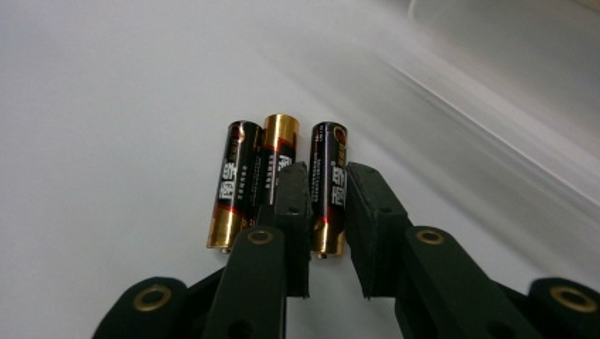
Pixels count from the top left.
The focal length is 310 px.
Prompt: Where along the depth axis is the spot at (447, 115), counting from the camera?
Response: Maybe 13 cm.

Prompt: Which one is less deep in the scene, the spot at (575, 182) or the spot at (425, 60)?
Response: The spot at (575, 182) is in front.

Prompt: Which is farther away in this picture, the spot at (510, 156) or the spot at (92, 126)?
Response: The spot at (92, 126) is further away.

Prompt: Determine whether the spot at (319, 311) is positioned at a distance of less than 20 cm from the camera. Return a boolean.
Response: True

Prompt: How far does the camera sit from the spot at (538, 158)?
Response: Looks like 12 cm.

